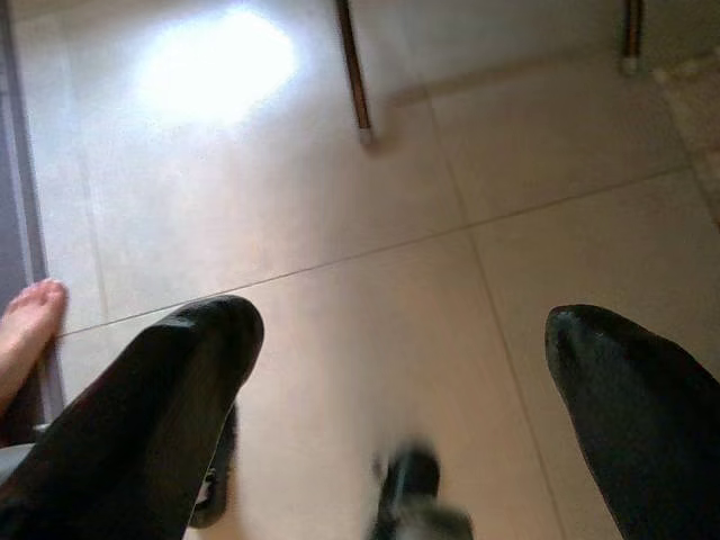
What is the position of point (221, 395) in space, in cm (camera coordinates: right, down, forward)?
(-2.5, 2.4, 8.4)

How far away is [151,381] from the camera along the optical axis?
0.064 meters

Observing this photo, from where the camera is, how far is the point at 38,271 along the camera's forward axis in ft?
2.424

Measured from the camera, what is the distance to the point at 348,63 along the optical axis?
651 mm

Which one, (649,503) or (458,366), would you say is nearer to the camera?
(649,503)

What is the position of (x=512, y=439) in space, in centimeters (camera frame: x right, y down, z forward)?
(21.9, 24.2, 63.4)

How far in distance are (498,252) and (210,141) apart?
1.607ft

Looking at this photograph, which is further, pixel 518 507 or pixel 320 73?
pixel 320 73

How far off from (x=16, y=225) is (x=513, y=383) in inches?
32.65

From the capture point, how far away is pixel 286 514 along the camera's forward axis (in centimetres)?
64.6

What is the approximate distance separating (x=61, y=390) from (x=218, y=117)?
0.502m

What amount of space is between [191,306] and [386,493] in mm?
578

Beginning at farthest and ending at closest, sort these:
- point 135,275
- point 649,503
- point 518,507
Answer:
point 135,275
point 518,507
point 649,503

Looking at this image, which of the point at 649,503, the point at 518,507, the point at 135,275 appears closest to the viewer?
the point at 649,503

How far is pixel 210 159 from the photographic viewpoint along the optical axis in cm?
73.2

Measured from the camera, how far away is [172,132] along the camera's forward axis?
74.7 centimetres

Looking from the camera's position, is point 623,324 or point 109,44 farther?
point 109,44

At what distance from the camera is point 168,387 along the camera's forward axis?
2.54 inches

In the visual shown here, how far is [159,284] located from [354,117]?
407 millimetres

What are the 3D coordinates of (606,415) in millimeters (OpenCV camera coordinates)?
(44, 26, 78)

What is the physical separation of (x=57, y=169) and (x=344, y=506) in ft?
2.334

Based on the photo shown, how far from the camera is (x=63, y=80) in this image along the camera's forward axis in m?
0.785

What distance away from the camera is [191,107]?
74.9 cm
